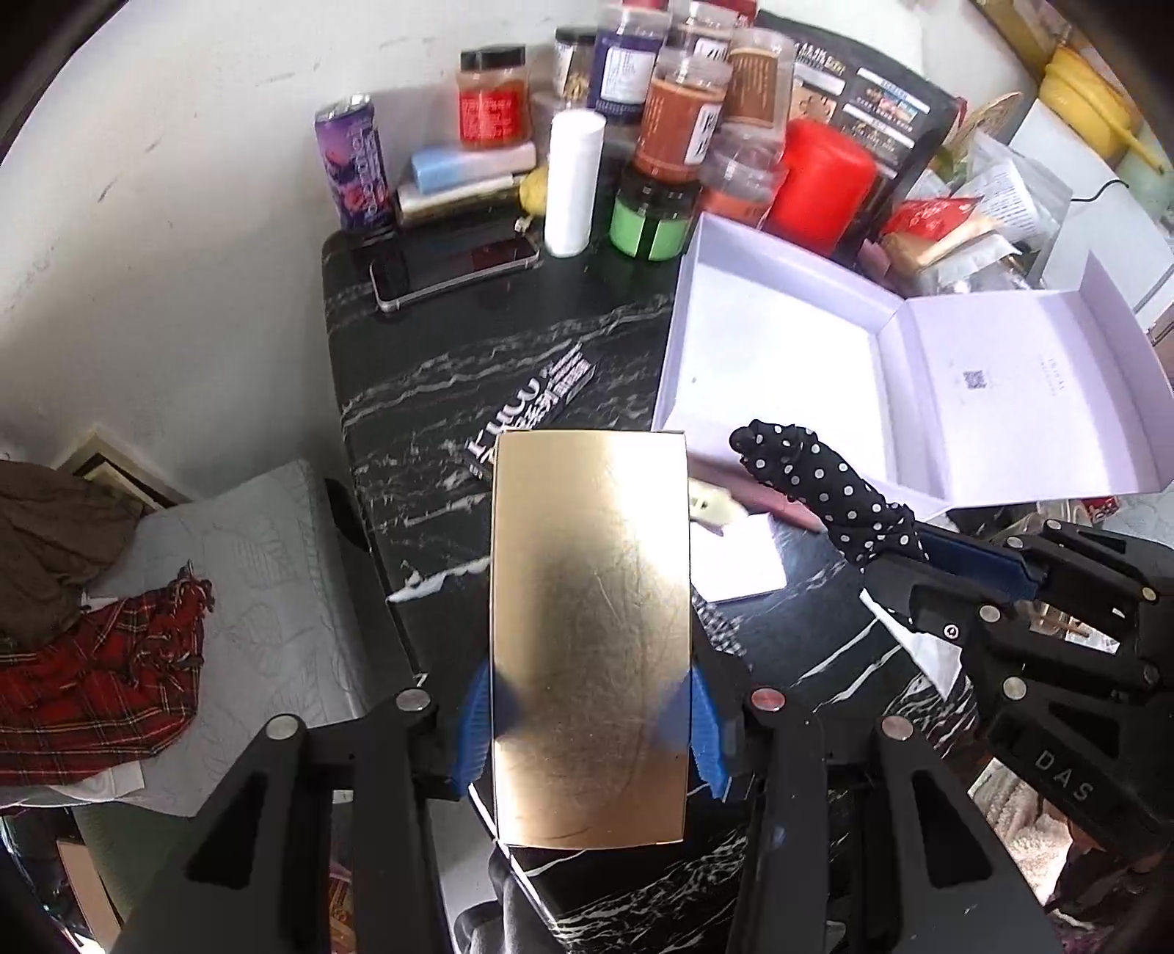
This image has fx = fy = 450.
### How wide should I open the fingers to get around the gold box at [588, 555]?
1.7 in

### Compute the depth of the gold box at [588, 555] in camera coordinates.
3.8 in

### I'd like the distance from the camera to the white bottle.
9.7 in

